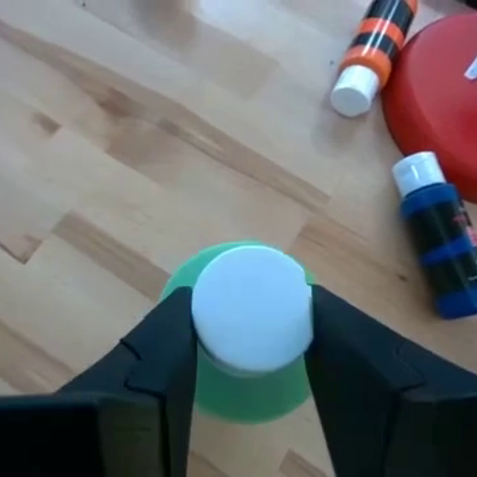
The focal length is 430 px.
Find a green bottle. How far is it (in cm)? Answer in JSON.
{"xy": [248, 280], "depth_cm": 9.5}
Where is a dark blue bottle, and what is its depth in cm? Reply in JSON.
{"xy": [445, 239], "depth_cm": 24.2}
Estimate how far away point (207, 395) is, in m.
0.112
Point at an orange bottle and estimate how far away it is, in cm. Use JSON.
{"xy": [383, 28], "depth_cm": 29.0}
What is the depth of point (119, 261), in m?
0.260
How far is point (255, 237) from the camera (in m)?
0.269
